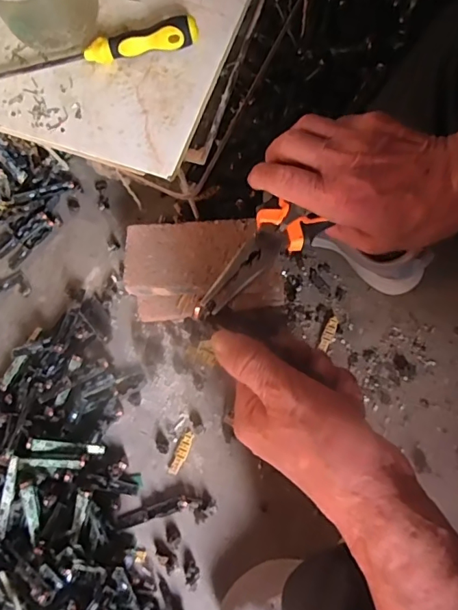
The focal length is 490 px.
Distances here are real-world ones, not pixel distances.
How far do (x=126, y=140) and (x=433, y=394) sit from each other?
0.559 metres

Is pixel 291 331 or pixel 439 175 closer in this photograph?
pixel 439 175

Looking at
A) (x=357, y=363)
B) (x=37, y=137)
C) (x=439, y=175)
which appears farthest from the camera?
(x=357, y=363)

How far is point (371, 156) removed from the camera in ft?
0.980

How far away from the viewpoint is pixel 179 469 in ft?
2.343

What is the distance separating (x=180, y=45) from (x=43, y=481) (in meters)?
0.587

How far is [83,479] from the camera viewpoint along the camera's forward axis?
68.5 centimetres

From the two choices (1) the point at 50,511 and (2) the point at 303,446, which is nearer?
(2) the point at 303,446

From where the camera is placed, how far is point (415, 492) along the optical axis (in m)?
0.242

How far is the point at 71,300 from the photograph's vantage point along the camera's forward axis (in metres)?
0.758

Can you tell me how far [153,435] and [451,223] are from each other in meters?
0.553

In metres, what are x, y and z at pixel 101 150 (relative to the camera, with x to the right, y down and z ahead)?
(-0.092, -0.112, 0.339)

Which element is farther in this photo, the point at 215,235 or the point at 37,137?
the point at 215,235

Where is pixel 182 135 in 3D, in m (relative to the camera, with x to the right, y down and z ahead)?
(-0.034, -0.122, 0.340)

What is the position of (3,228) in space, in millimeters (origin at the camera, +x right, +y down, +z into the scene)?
(-374, -129, 795)

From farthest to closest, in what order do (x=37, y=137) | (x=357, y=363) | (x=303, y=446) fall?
(x=357, y=363)
(x=37, y=137)
(x=303, y=446)

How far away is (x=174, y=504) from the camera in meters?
0.701

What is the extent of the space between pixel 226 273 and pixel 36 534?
52.8 cm

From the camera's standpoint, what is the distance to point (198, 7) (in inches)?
14.14

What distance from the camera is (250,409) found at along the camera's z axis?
0.271 m

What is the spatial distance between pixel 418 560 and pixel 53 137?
33.4cm

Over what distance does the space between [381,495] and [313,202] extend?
0.170 meters

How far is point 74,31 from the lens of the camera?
0.342m
